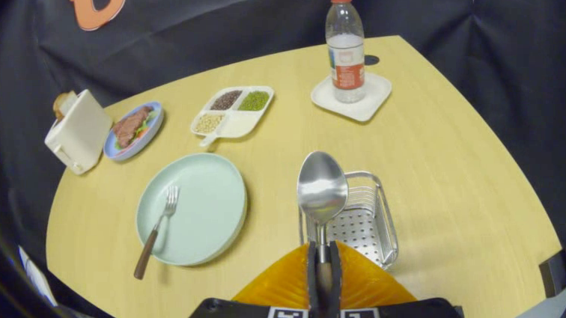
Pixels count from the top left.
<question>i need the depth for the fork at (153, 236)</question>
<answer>11.7 inches.</answer>
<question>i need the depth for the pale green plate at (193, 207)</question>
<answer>13.8 inches.</answer>
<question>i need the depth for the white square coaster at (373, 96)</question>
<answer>16.1 inches.</answer>
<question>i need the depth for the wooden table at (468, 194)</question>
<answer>9.5 inches.</answer>
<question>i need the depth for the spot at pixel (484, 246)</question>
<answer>7.5 inches.</answer>
